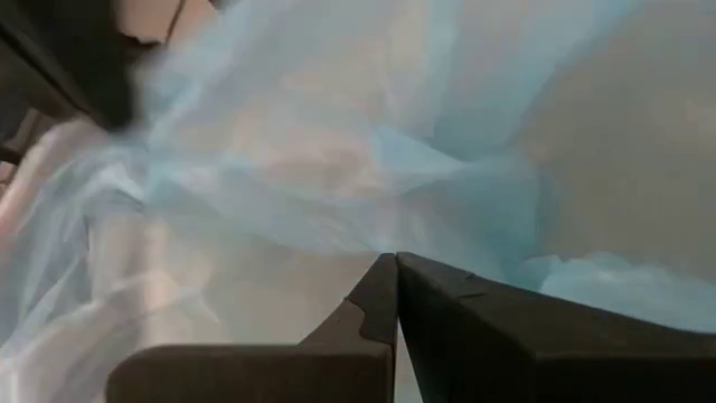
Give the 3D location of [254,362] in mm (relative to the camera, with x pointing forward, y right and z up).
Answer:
(36, -11, -16)

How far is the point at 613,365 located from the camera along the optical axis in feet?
0.11

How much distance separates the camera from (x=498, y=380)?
0.04m

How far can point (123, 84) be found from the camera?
13.4 centimetres

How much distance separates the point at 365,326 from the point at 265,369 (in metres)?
0.03

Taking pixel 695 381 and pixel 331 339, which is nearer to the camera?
pixel 695 381

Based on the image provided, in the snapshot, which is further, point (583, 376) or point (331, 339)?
point (331, 339)

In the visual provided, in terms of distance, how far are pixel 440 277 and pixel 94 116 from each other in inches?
5.31

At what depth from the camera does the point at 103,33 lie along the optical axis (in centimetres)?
12.5

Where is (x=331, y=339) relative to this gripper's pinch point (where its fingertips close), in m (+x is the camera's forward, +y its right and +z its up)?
(-0.051, -0.015, -0.003)

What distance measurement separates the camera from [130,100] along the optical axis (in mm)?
136

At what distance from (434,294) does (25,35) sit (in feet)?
0.48

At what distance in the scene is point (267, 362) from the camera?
3.6 centimetres

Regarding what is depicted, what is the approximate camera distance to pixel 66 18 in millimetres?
116

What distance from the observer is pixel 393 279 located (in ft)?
0.28

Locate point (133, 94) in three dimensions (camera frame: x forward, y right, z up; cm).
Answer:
(13.7, -8.6, 4.2)

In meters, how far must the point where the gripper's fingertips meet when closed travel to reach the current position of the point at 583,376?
0.07

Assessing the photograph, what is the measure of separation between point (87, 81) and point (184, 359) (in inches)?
5.13

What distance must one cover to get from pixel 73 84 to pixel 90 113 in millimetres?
12

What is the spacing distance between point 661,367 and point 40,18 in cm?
16.5

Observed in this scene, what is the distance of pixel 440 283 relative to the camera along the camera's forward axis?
0.07 metres

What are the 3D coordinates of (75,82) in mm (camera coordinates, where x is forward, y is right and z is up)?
(122, -97, 41)
